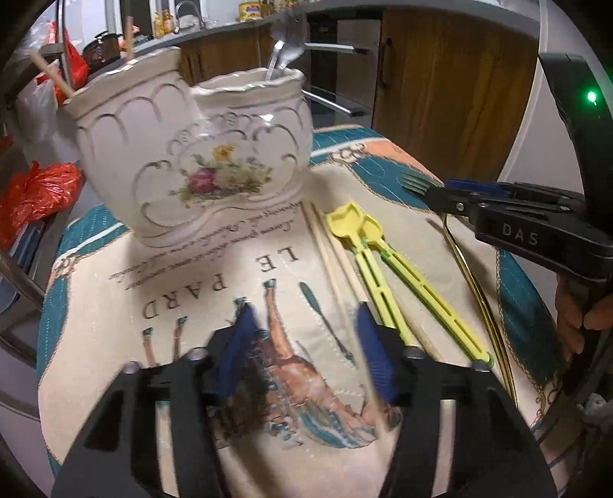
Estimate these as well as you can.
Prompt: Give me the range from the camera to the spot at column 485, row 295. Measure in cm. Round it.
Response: about 13 cm

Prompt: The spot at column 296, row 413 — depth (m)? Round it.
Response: about 0.09 m

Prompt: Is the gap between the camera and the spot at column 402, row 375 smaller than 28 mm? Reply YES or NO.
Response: NO

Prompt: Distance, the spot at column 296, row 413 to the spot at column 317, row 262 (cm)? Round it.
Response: about 9 cm

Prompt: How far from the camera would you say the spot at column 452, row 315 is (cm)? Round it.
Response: about 12 cm

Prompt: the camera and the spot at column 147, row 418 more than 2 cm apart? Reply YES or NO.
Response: YES

